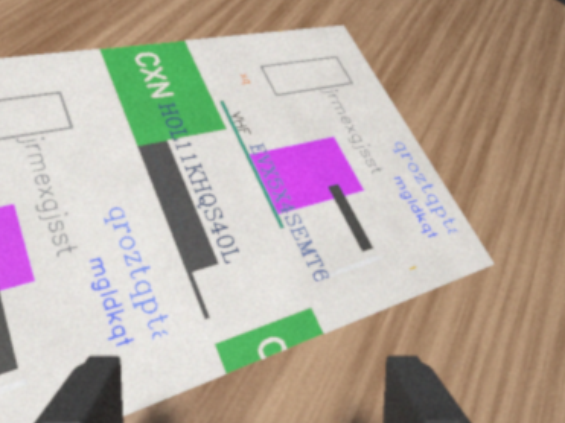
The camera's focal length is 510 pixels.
What's the camera's distance to the surface at (x=550, y=131) (cm)? A rough figure will do. Just the number. 42
Find the real distance, not the image one, between the surface at (x=351, y=298) and the surface at (x=431, y=142). Report lengths in cm. A rough figure will do. Just the number. 14
Based on this photo, what's the distance between the surface at (x=524, y=280) and the surface at (x=264, y=107) (cm)? A rough figure will do. Just the number. 20
